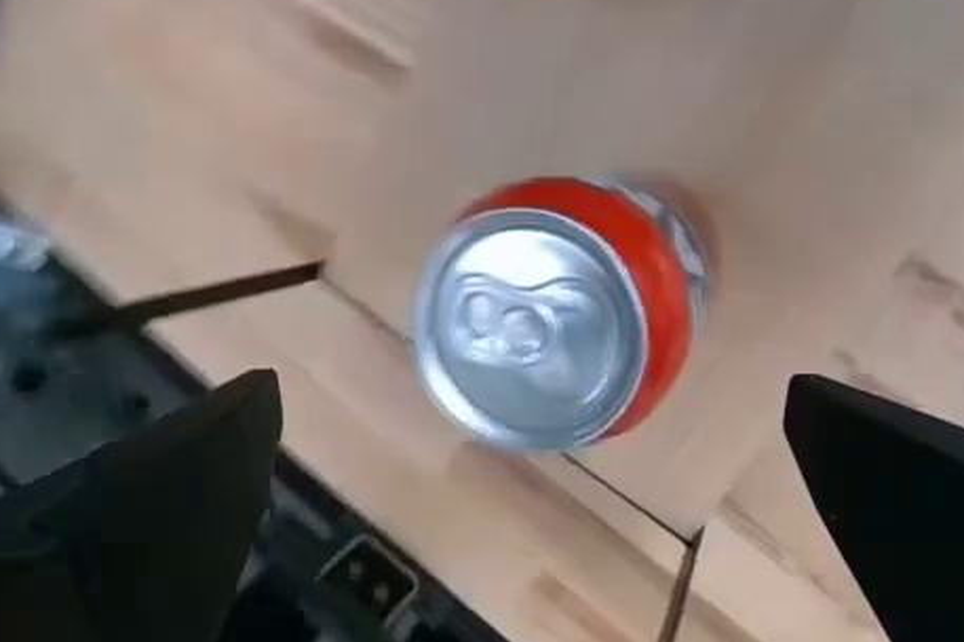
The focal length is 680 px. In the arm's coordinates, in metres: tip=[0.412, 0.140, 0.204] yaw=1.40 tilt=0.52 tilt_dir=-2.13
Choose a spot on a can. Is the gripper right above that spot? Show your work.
Can: pixel (564, 277)
Where the gripper would land: (639, 328)
Error right in the picture ≈ -0.018 m
Error up in the picture ≈ 0.010 m
Picture right, in the arm's axes = (cos(yaw), sin(yaw)) = (cos(1.40), sin(1.40)) = (0.170, 0.985)
Picture up, in the arm's axes = (-sin(yaw), cos(yaw)) = (-0.985, 0.170)
Move = error right × picture right + error up × picture up = -0.018 × (0.170, 0.985) + 0.010 × (-0.985, 0.170) = (-0.013, -0.016) m
Target = tip + move = (0.412, 0.140) + (-0.013, -0.016) = (0.399, 0.124) m
Distance to move = √((-0.013)² + (-0.016)²) = 0.021 m
Lined up (within 0.02 m)? 0.021 ≥ 0.02, so no
